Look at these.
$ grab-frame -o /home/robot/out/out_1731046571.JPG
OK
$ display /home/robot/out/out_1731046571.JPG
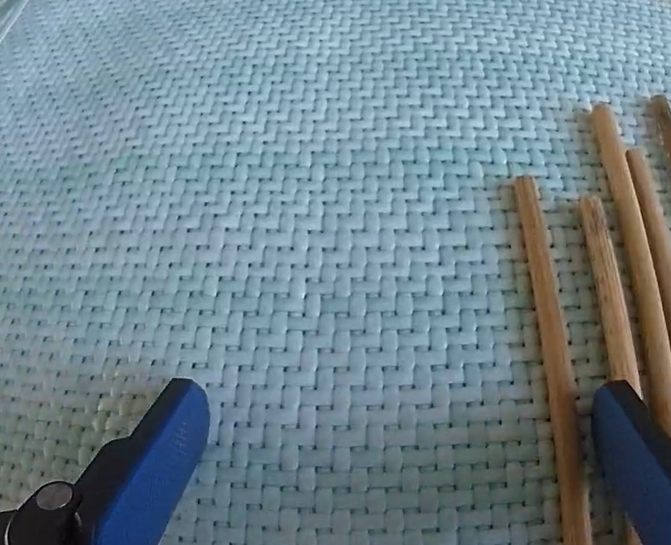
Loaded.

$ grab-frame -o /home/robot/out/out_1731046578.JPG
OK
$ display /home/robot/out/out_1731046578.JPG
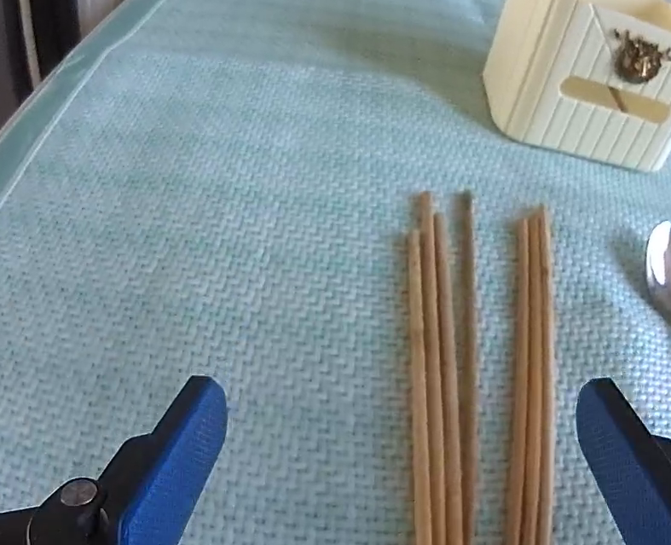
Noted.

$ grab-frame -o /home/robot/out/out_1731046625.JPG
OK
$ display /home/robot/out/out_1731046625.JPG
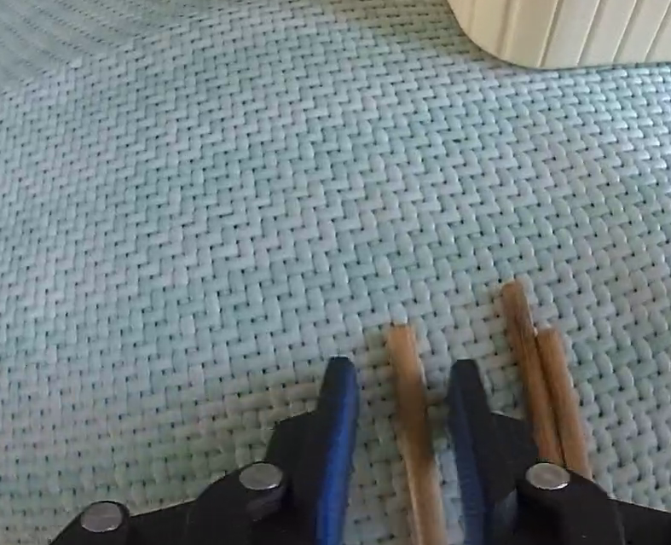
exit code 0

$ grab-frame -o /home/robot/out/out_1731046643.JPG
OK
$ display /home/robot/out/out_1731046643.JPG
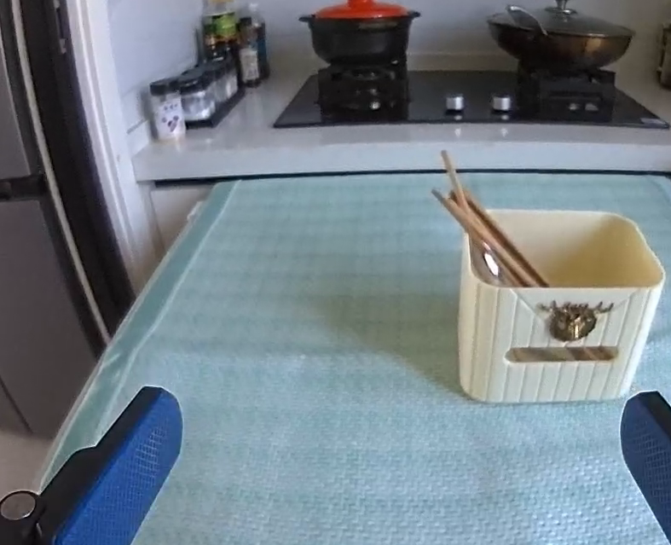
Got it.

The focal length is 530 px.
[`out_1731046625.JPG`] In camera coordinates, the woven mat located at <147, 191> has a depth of 6 in.
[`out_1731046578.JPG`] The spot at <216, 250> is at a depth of 11 in.
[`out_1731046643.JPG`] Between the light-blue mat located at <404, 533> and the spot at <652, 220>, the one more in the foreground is the light-blue mat located at <404, 533>.
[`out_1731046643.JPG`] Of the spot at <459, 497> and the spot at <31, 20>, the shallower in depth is the spot at <459, 497>.
